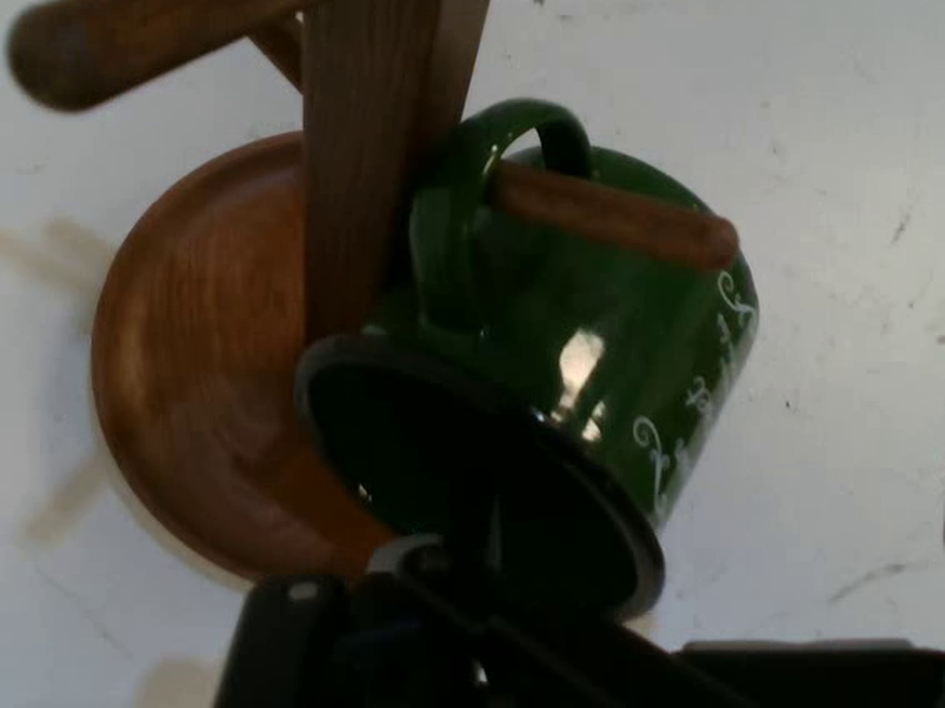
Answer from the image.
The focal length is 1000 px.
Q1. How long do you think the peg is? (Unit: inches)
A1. 1.8

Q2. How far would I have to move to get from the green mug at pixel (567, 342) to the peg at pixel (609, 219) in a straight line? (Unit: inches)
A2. 1.3

